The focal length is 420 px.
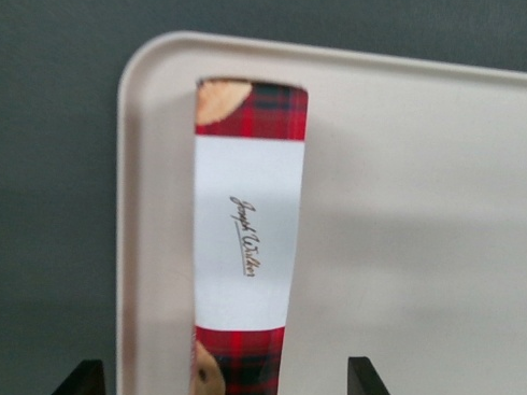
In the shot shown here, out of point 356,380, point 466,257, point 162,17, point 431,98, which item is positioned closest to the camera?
point 356,380

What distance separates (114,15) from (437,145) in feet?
0.602

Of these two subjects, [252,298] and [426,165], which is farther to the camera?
[426,165]

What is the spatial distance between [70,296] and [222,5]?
0.177 m

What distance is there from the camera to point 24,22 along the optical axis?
203 millimetres

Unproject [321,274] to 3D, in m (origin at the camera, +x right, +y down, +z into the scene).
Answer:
(0.034, 0.046, 0.247)

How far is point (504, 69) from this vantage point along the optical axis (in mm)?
236

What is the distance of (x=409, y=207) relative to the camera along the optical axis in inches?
9.61

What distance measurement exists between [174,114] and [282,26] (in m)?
0.071

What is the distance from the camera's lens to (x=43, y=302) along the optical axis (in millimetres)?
232

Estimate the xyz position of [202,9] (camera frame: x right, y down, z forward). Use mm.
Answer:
(-30, -93, 211)

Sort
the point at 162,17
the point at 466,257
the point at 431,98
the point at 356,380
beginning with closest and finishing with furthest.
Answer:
the point at 356,380 < the point at 162,17 < the point at 431,98 < the point at 466,257

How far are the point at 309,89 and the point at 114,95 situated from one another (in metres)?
0.100

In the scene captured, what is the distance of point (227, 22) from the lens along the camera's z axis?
214 mm

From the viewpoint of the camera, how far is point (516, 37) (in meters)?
0.233

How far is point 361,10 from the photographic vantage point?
0.722 ft

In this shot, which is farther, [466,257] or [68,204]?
[466,257]

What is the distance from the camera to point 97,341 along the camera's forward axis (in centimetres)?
24.0

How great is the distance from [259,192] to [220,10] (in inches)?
4.56

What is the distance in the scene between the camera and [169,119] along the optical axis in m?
0.218

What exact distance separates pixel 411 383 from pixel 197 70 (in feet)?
0.772

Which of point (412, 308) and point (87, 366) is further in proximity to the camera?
point (412, 308)

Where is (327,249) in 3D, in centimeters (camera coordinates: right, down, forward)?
(3.7, 3.0, 24.4)
